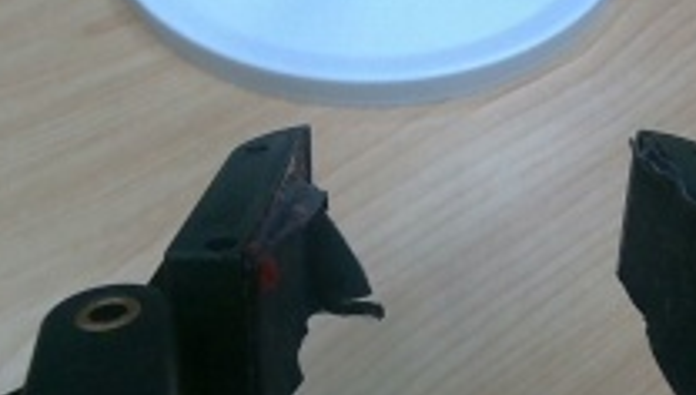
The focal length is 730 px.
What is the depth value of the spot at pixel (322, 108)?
24.4 centimetres
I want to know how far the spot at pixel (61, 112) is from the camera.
24.8 centimetres
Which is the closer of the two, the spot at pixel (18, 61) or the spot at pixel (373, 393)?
The spot at pixel (373, 393)
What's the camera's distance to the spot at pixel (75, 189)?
23.2 centimetres
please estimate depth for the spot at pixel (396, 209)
22.3 centimetres
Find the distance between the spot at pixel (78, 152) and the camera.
23.9 centimetres
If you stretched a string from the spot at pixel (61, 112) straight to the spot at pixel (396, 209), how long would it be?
11.7 centimetres
